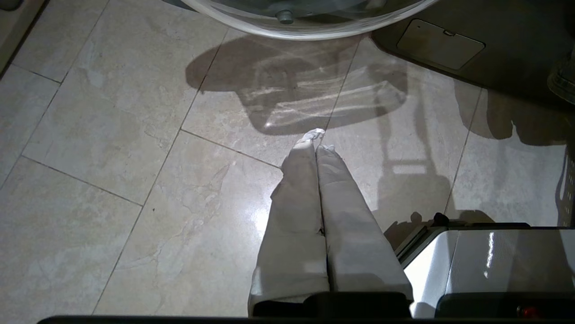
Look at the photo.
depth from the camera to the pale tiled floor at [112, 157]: 0.71 m
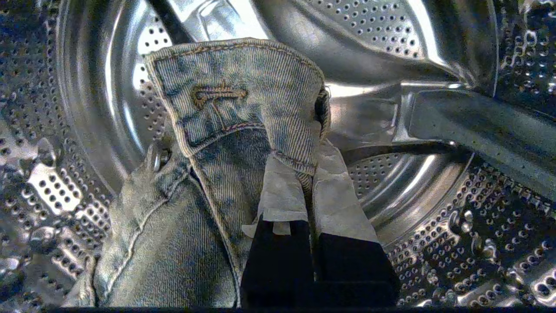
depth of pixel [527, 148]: 0.33 m
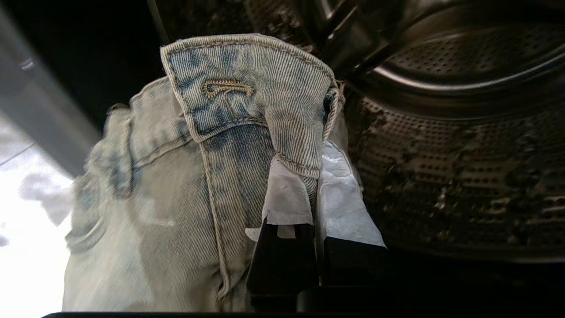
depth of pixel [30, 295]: 0.49 m
